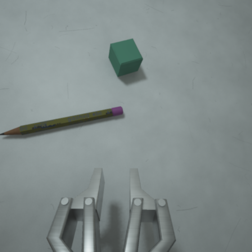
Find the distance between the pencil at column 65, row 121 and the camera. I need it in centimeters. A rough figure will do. Around 18 centimeters.
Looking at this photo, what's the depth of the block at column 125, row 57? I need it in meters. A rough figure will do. About 0.19 meters from the camera.
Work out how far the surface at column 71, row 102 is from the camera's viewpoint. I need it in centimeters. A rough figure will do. I'd estimate 19 centimeters.
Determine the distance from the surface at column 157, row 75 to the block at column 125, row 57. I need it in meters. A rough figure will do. Best guess: 0.06 meters.
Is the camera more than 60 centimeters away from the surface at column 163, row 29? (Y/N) N.
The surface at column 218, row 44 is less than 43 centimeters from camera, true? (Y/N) Y.
